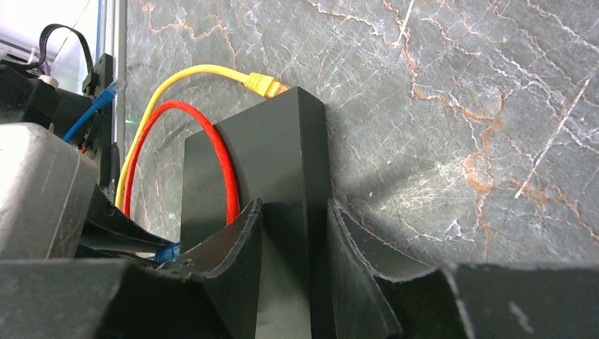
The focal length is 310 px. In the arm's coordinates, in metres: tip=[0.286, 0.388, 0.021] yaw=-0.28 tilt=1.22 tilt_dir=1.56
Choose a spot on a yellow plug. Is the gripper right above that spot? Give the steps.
Yellow plug: at (263, 84)
Going straight down, the gripper lands at: (295, 205)
Error right in the image ≈ -0.033 m
Error up in the image ≈ 0.081 m
Image right, in the arm's axes = (cos(yaw), sin(yaw)) = (cos(-0.28), sin(-0.28)) = (0.961, -0.276)
Image up, in the arm's axes = (-sin(yaw), cos(yaw)) = (0.276, 0.961)
Move = error right · image right + error up · image up = -0.033 · (0.961, -0.276) + 0.081 · (0.276, 0.961) = (-0.009, 0.087) m
New position = tip + move = (0.286, 0.388) + (-0.009, 0.087) = (0.277, 0.475) m
Length of the move = √((-0.009)² + 0.087²) = 0.087 m
Lined up (within 0.02 m)? 0.087 ≥ 0.02, so no
